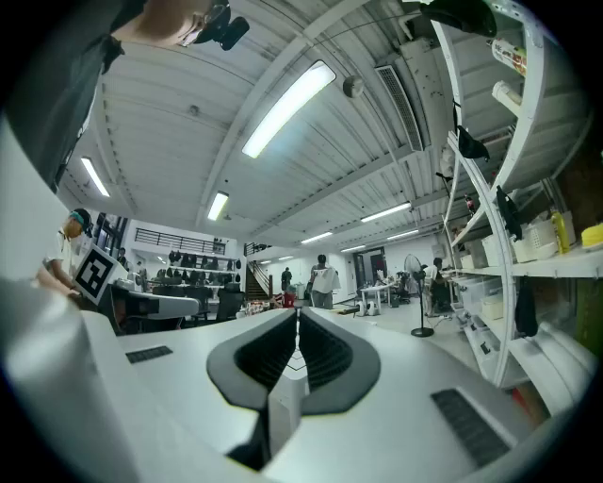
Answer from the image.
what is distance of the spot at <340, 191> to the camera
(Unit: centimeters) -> 250.5cm
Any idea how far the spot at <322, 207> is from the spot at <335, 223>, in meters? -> 1.171m
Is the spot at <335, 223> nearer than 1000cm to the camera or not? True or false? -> true
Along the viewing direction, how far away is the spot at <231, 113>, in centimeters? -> 119.6cm
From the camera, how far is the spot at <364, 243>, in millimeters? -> 4943mm
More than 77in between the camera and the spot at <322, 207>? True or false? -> true
